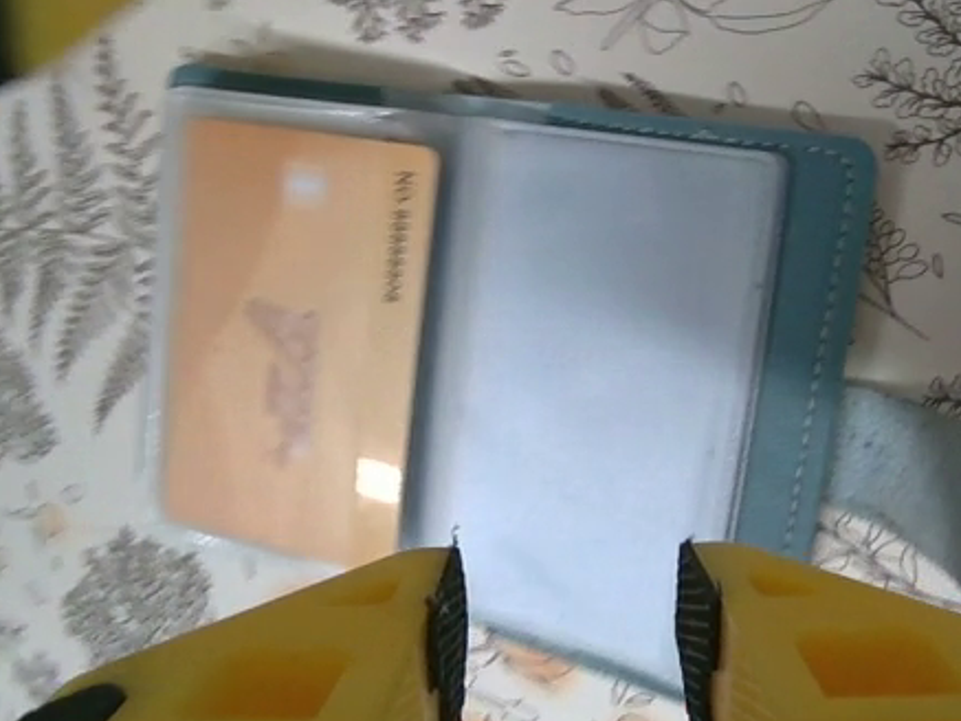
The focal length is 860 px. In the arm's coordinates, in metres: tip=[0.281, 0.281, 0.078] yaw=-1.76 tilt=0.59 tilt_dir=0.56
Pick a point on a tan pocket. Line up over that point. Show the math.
Tan pocket: pixel (295, 348)
Where the gripper would land: (724, 447)
Offset right in the picture ≈ -0.083 m
Offset up in the picture ≈ 0.017 m
Picture right, in the arm's axes = (cos(yaw), sin(yaw)) = (cos(-1.76), sin(-1.76)) = (-0.188, -0.982)
Picture up, in the arm's axes = (-sin(yaw), cos(yaw)) = (0.982, -0.188)
Move = offset right * picture right + offset up * picture up = -0.083 * (-0.188, -0.982) + 0.017 * (0.982, -0.188) = (0.032, 0.078) m
Target = tip + move = (0.281, 0.281) + (0.032, 0.078) = (0.313, 0.359) m
Length of the move = sqrt(0.032^2 + 0.078^2) = 0.084 m
Lined up already (within 0.02 m)? 0.084 >= 0.02, so no
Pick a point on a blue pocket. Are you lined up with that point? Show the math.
Blue pocket: pixel (590, 368)
Where the gripper would land: (724, 447)
Offset right in the picture ≈ -0.026 m
Offset up in the picture ≈ 0.013 m
Picture right, in the arm's axes = (cos(yaw), sin(yaw)) = (cos(-1.76), sin(-1.76)) = (-0.188, -0.982)
Picture up, in the arm's axes = (-sin(yaw), cos(yaw)) = (0.982, -0.188)
Move = offset right * picture right + offset up * picture up = -0.026 * (-0.188, -0.982) + 0.013 * (0.982, -0.188) = (0.018, 0.023) m
Target = tip + move = (0.281, 0.281) + (0.018, 0.023) = (0.299, 0.304) m
Length of the move = sqrt(0.018^2 + 0.023^2) = 0.029 m
Lined up (within 0.02 m)? 0.029 >= 0.02, so no
